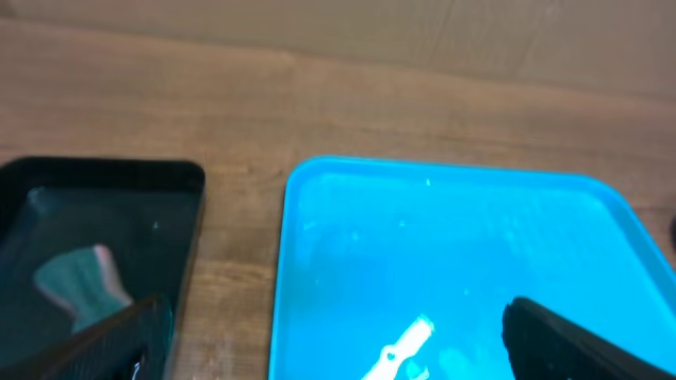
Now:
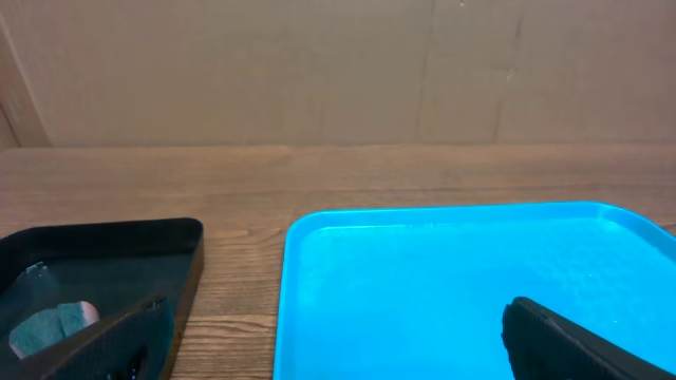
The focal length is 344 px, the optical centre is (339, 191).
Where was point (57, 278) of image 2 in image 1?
[63, 206]
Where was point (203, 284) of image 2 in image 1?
[206, 227]
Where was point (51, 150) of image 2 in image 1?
[15, 24]
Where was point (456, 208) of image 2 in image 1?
[455, 169]
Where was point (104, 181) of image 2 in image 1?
[88, 81]
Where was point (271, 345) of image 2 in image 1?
[270, 299]
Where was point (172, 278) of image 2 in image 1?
[176, 218]
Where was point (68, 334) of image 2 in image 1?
[89, 281]
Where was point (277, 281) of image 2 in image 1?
[276, 231]
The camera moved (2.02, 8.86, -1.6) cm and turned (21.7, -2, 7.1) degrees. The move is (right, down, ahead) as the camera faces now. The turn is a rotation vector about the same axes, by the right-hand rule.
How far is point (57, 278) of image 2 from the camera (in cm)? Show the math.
Same point in image 1: (63, 206)
Lens distortion: small
Corrected for the turn = (63, 206) rotated by (-21.7, 2, -7.1) degrees = (65, 381)
Disparity in y = 381 - 278 = 103 px
Pixels from centre = 381 - 191 = 190 px
Depth = (focal length * move down - pixels from centre * move ahead) / disparity = (344 * 8.86 - 190 * (-1.6)) / 103 = (3047.84 - (-304)) / 103 = 3351.84 / 103 = 32.5 cm
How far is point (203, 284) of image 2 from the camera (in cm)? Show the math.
Same point in image 1: (206, 227)
Lens distortion: small
Corrected for the turn = (206, 227) rotated by (-21.7, 2, -7.1) degrees = (218, 388)
Disparity in y = 388 - 284 = 104 px
Pixels from centre = 388 - 191 = 197 px
Depth = (focal length * move down - pixels from centre * move ahead) / disparity = (344 * 8.86 - 197 * (-1.6)) / 104 = (3047.84 - (-315.2)) / 104 = 3363.04 / 104 = 32.3 cm
